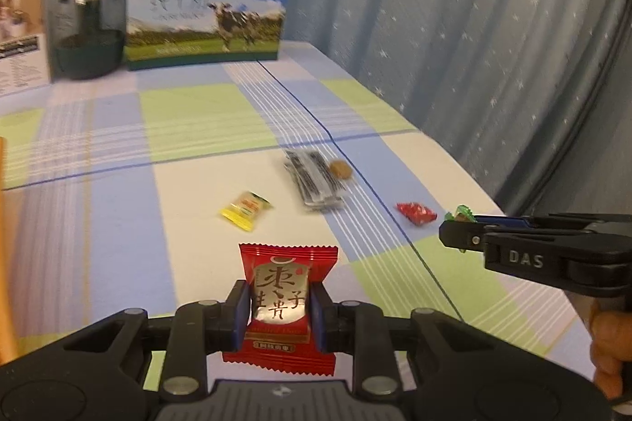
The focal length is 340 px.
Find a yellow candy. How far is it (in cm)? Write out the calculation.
Pixel: (247, 209)
Endpoints: (233, 224), (256, 194)
Size in pixels = √((256 − 233)² + (224 − 194)²) = 38 px
Real size ≈ 3.6 cm
Distance = focal length × real size / size in pixels = 340 × 3.6 / 38 = 32.2 cm
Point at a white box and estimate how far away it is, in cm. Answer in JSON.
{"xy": [12, 36], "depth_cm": 35.7}
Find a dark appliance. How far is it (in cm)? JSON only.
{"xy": [89, 36], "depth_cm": 43.1}
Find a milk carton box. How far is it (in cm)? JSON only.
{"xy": [207, 8], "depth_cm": 48.3}
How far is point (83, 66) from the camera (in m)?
0.445
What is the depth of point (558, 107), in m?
0.869
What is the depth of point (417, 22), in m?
0.733
